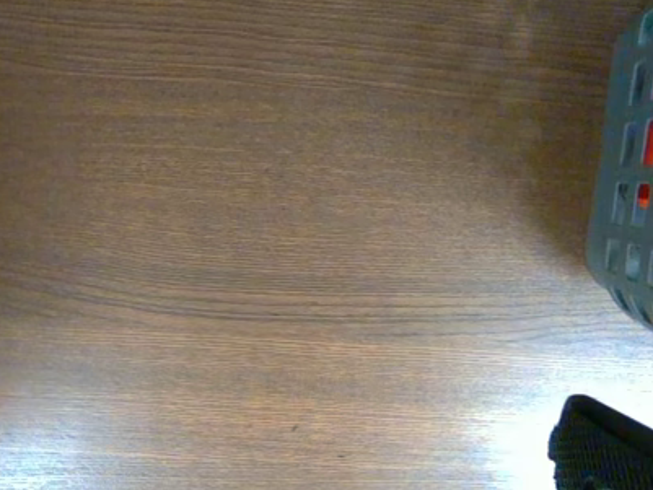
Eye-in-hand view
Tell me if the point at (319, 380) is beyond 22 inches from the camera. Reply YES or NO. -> NO.
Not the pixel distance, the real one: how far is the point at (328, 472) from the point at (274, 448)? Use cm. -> About 4.4 centimeters apart.
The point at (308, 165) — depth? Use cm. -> Close to 36.1 centimeters.
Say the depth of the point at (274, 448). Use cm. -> The camera is 38.5 centimeters from the point at (274, 448).
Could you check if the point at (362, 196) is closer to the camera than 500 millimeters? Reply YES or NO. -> YES.
